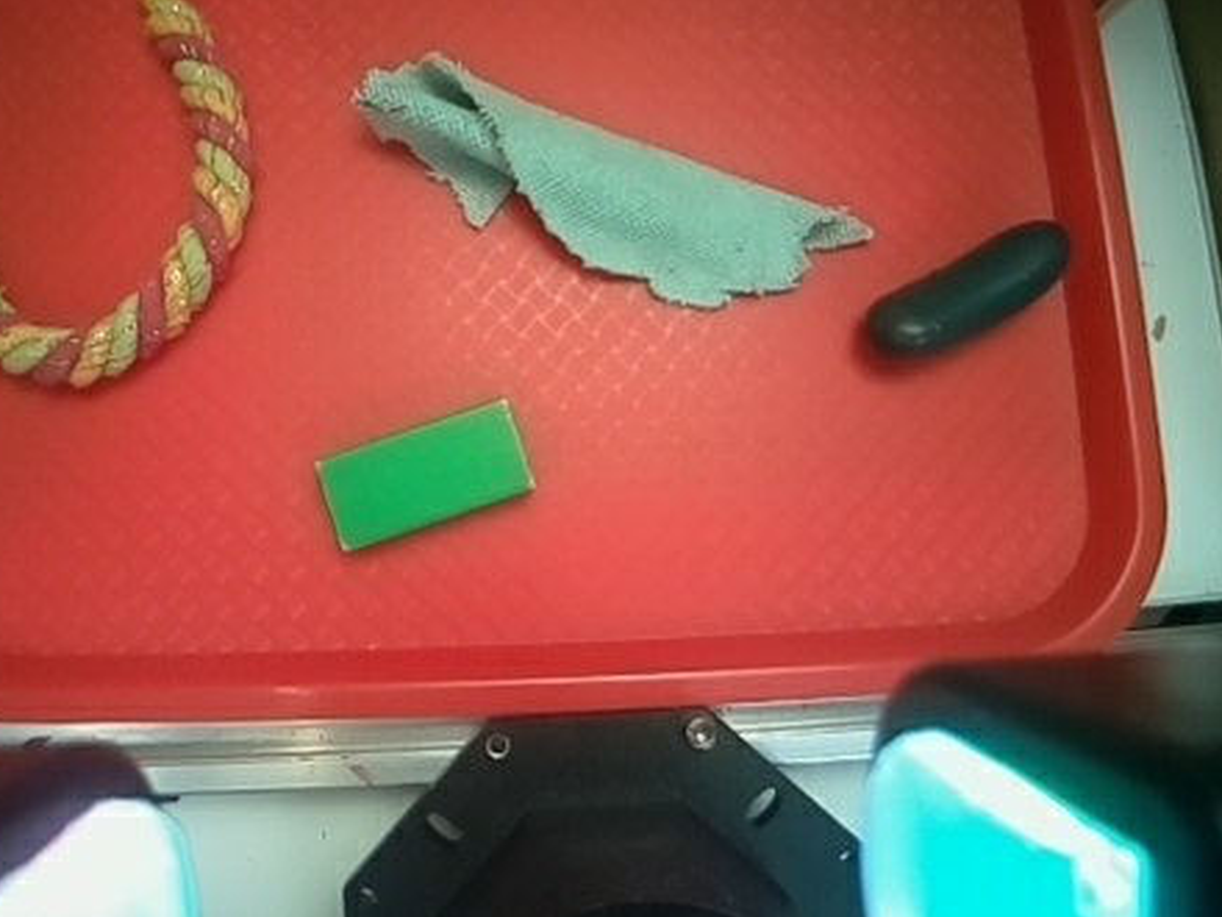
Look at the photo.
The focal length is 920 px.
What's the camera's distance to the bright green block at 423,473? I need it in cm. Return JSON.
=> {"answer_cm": 28.0}
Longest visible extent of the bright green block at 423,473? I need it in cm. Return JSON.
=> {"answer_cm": 6.2}
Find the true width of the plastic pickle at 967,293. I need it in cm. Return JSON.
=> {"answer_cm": 2.4}
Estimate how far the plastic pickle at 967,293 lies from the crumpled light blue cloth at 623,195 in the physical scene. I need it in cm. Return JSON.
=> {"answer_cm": 11.3}
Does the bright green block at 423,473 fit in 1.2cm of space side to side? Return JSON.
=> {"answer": false}
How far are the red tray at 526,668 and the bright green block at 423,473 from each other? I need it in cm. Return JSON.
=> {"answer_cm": 6.7}
